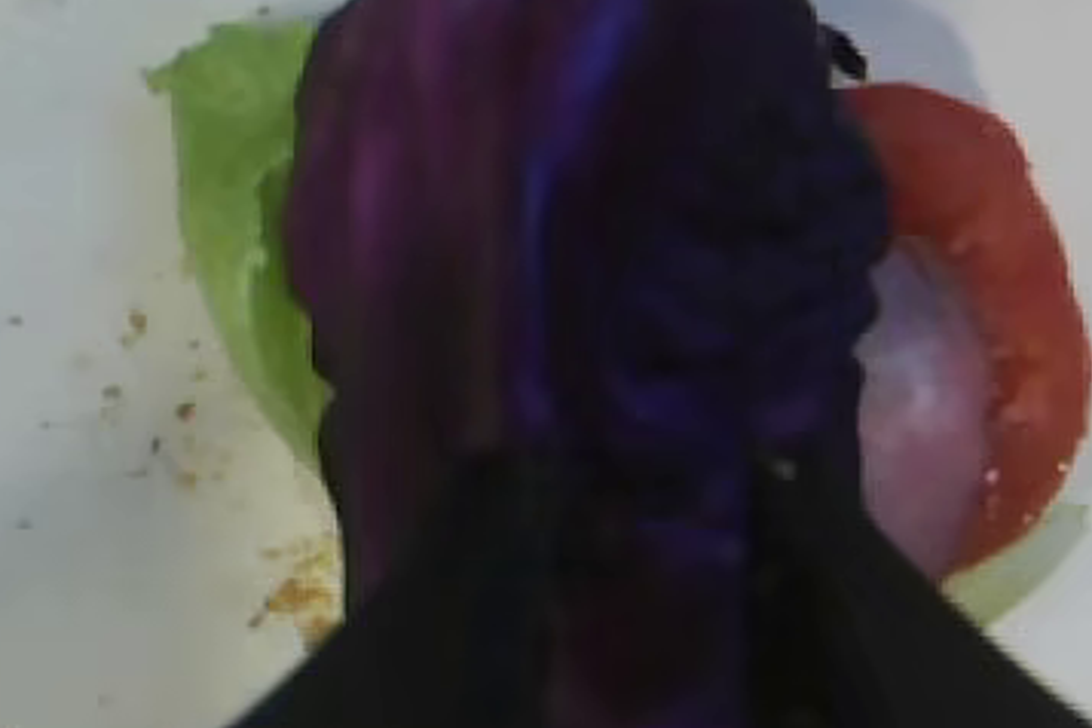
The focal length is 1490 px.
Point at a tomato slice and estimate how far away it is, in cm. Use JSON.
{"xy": [965, 200], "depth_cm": 16.2}
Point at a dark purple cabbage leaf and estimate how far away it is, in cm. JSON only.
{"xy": [585, 209], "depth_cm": 12.3}
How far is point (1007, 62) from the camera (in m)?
0.184
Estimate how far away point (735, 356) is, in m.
0.125
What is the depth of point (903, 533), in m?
0.165
